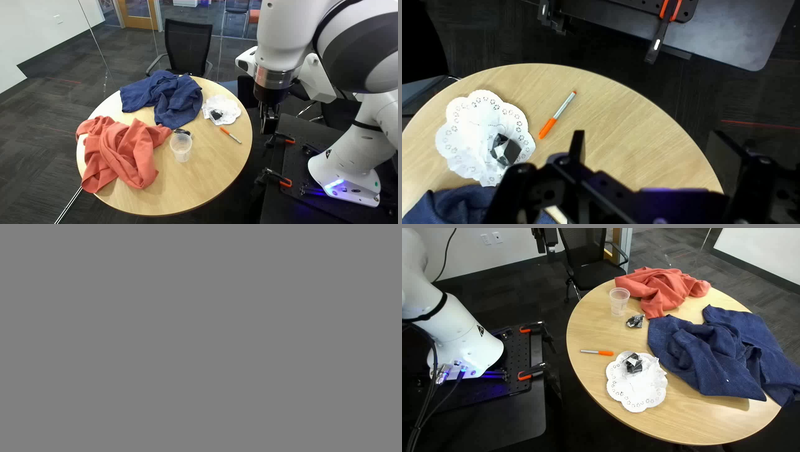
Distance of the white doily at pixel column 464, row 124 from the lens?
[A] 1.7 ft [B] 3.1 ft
[A] 1.7 ft
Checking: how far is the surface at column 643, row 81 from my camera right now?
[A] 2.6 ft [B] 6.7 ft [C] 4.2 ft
[C] 4.2 ft
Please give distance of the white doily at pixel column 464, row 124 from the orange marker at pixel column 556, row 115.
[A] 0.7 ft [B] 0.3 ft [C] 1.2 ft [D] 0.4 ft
[A] 0.7 ft
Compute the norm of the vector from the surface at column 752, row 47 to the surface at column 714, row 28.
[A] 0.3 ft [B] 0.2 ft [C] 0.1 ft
[A] 0.3 ft
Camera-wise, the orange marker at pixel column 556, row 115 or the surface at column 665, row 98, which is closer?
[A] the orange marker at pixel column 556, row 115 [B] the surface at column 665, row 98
[A] the orange marker at pixel column 556, row 115
